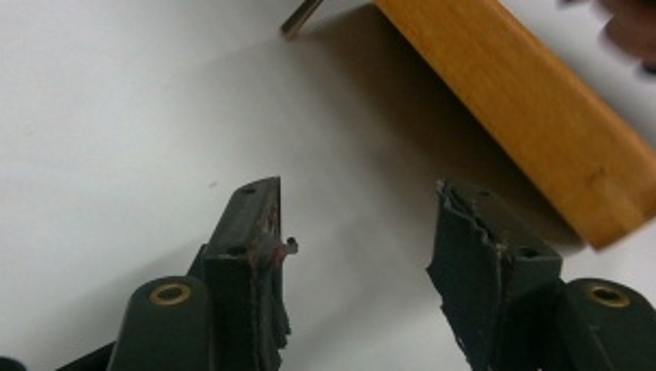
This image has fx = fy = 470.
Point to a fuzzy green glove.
The camera can't see the fuzzy green glove from here.

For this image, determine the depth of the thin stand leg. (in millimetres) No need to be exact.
217 mm

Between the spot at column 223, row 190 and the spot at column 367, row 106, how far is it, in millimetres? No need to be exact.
82 mm

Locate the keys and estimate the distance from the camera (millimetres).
I don't see the keys anywhere in the frame.

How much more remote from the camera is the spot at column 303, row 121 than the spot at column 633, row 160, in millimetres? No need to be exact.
95 mm

